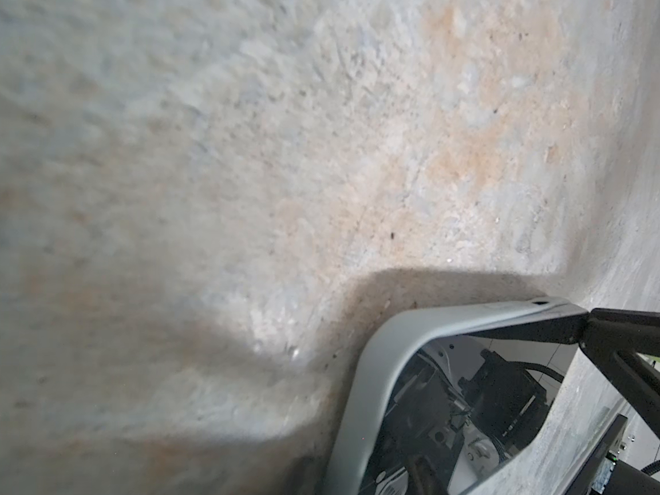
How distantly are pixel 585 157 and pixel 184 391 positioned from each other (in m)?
0.184

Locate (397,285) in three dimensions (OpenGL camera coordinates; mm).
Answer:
(18, -10, -101)

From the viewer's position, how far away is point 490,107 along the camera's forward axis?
10.9 centimetres

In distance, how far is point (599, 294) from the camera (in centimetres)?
24.8

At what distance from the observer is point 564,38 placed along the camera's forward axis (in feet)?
0.417

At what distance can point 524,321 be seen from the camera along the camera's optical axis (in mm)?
125

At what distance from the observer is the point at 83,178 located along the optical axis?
0.176 ft

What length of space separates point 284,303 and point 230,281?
0.043 feet

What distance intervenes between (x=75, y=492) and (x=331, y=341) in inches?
1.98

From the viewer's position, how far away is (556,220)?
0.163 meters

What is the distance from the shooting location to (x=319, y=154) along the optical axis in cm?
7.6

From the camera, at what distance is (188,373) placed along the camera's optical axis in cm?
7.0

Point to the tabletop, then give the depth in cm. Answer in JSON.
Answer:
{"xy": [145, 139], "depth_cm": 5.7}

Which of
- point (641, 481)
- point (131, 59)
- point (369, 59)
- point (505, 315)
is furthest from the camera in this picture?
point (641, 481)

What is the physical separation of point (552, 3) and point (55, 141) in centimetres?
13.7

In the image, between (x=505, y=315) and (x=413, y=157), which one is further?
(x=505, y=315)

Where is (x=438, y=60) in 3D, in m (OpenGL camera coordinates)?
(0.026, 0.042, -0.090)

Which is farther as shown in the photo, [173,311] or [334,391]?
[334,391]
